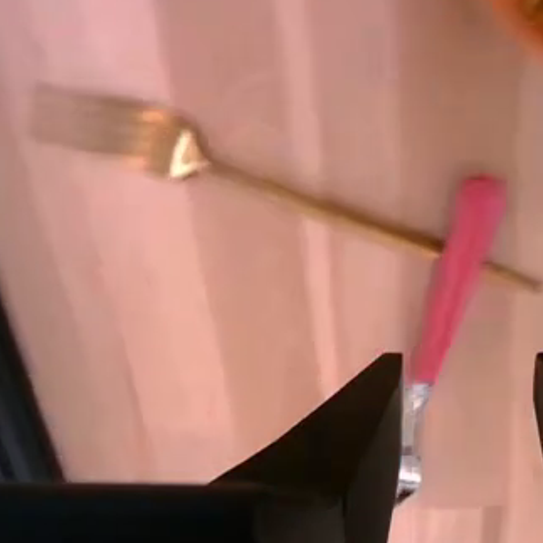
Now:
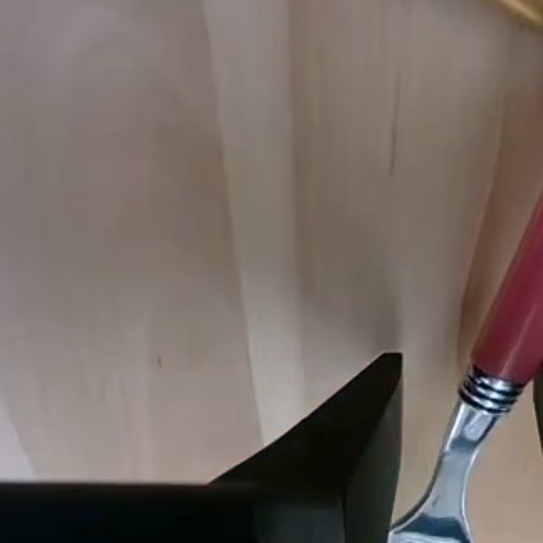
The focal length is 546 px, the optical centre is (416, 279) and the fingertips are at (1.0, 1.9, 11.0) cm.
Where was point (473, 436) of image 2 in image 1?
[417, 408]
